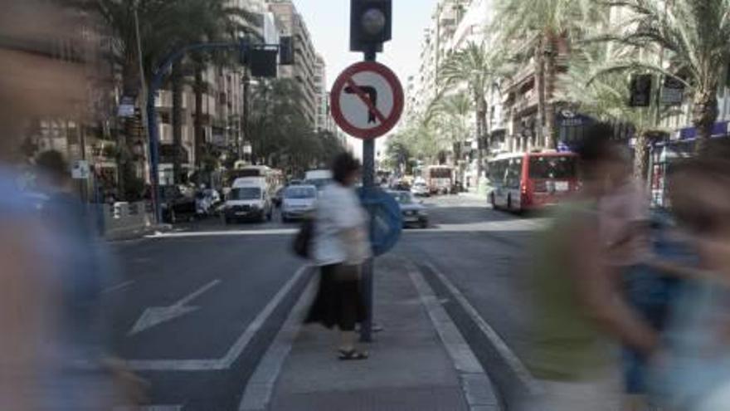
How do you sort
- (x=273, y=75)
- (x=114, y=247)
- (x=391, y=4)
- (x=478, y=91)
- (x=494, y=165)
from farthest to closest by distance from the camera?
1. (x=478, y=91)
2. (x=494, y=165)
3. (x=273, y=75)
4. (x=114, y=247)
5. (x=391, y=4)

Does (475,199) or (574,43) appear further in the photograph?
(475,199)

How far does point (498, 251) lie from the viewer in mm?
20578

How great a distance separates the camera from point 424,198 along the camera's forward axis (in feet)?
217

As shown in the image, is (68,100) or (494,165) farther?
(494,165)

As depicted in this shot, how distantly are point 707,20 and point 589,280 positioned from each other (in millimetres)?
22211

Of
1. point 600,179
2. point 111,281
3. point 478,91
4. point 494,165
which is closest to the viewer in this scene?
point 111,281

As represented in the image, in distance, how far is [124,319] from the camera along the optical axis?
10445 millimetres

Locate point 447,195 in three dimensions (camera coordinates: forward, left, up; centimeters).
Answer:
(7731, -709, 86)

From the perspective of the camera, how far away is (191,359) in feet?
26.3

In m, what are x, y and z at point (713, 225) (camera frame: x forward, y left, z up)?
(3.04, -1.18, -0.07)

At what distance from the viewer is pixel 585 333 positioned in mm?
3357

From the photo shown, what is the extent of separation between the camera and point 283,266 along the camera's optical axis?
17219mm

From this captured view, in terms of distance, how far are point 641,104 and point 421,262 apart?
1695 cm

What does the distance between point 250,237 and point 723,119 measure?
19983 millimetres

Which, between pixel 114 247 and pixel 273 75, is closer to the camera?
pixel 114 247

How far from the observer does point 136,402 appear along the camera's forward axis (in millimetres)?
2756

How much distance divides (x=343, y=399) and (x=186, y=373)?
5.79 feet

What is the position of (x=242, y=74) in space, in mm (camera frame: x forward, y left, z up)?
(74875, 10185, 10910)

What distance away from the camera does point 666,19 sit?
78.7 ft

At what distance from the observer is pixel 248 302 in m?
11.9

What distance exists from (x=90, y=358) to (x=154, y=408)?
13.7ft

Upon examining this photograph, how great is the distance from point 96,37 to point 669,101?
29.4 metres
